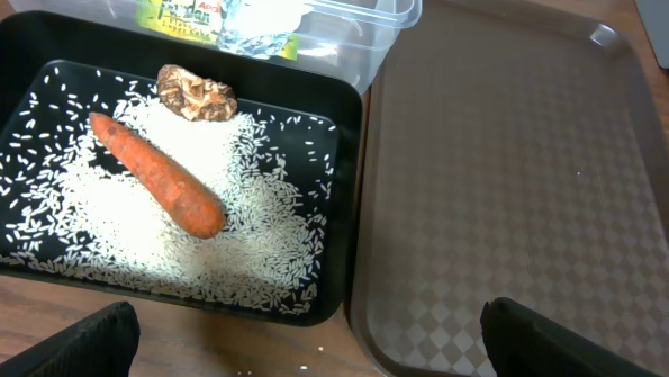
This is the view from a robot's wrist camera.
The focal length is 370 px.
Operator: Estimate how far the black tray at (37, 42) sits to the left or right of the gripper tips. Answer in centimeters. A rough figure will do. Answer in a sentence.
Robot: The lateral shift required before the jaws line up with the black tray at (37, 42) is 21 cm left.
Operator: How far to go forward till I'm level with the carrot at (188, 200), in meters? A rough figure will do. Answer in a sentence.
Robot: The gripper's remaining advance to be level with the carrot at (188, 200) is 0.14 m.
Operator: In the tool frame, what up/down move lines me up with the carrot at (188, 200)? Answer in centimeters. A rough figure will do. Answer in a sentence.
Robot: The TCP, moving up or down in the gripper's own frame to center on the carrot at (188, 200), needs to go 4 cm down.
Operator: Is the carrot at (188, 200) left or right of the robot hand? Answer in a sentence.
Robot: To reach the carrot at (188, 200), the hand has to go left.
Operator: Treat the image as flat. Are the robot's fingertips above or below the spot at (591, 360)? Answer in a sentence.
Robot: The robot's fingertips appear above the spot at (591, 360) in the image.
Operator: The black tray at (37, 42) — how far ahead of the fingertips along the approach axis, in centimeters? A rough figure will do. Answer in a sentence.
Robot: The fingertips would come level with the black tray at (37, 42) after a forward move of 23 cm.
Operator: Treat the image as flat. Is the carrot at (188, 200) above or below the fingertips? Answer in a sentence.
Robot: The carrot at (188, 200) appears above the fingertips in the image.
